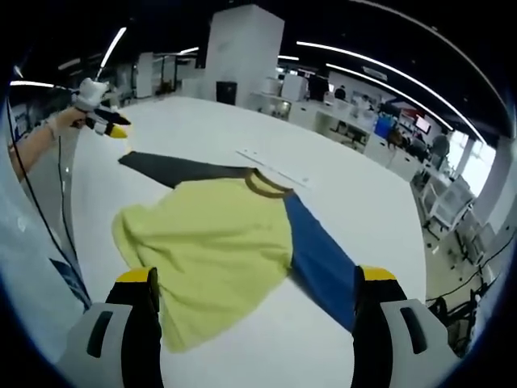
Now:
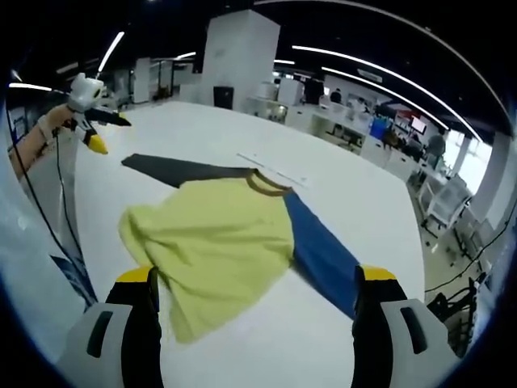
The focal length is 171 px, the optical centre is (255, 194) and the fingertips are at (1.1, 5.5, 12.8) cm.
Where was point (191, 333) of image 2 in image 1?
[183, 343]
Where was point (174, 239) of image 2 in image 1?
[167, 245]
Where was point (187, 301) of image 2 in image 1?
[178, 310]
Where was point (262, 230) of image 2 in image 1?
[259, 236]
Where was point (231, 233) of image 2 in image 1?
[226, 238]
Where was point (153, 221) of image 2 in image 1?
[145, 225]
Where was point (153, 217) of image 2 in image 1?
[146, 221]
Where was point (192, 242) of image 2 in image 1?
[186, 248]
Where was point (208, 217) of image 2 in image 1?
[203, 221]
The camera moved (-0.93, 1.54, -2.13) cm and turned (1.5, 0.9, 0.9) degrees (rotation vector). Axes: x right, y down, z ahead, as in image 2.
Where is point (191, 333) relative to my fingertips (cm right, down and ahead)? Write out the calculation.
In image 1: (183, 343)
Lens distortion: too large to triangulate
Depth ~ 16.3 cm
Right of the camera ~ -8.7 cm
Down from the camera ~ 19.1 cm
Offset = (right, down, depth) - fingertips = (-8.7, 19.1, 16.3) - (1.1, 5.5, 12.8) = (-9.8, 13.6, 3.5) cm
Would closing now pinch that exact spot? no
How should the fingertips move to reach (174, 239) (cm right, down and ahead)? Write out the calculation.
In image 1: (167, 245)
Lens distortion: too large to triangulate
Depth ~ 27.0 cm
Right of the camera ~ -14.4 cm
Down from the camera ~ 8.0 cm
Offset = (right, down, depth) - fingertips = (-14.4, 8.0, 27.0) - (1.1, 5.5, 12.8) = (-15.5, 2.5, 14.2) cm
Would closing now pinch that exact spot? no
